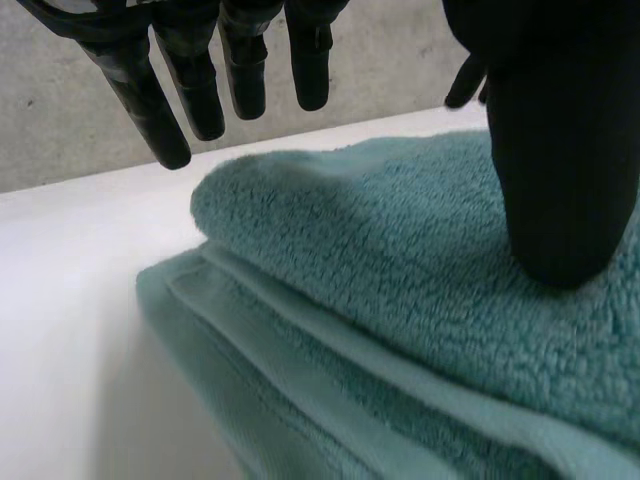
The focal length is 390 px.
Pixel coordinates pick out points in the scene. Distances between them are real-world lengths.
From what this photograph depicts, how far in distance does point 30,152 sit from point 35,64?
0.346 ft

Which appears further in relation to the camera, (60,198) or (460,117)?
(460,117)

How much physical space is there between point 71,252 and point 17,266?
0.124 feet

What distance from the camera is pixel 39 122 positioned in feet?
1.586

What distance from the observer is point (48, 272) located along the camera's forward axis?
0.970 feet

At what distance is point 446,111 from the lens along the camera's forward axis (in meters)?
0.749

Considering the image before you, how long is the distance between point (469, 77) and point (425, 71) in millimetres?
542

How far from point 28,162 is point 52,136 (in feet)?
0.145

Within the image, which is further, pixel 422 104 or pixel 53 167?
pixel 422 104

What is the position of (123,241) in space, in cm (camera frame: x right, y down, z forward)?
(-16.7, -0.2, 33.1)

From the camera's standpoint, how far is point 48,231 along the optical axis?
355mm

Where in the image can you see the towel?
(380, 301)

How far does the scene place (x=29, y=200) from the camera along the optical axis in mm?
440

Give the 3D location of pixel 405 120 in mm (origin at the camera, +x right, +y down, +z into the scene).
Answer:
(150, -219, 698)

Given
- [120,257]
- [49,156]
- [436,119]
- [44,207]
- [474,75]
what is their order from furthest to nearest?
[436,119]
[49,156]
[44,207]
[120,257]
[474,75]

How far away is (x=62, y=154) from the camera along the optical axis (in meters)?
0.506

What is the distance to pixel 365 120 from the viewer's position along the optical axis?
2.303 ft

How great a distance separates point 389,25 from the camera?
2.167ft
